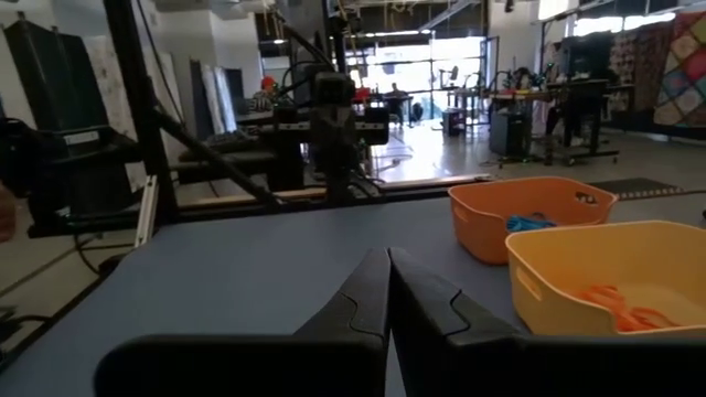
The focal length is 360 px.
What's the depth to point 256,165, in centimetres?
Close to 115.0cm.
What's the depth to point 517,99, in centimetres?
Close to 462.2cm.
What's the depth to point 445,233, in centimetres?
Close to 58.8cm.
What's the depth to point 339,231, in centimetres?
Close to 63.0cm.
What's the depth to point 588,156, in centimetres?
Close to 420.0cm.
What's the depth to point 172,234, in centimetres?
Close to 67.0cm.
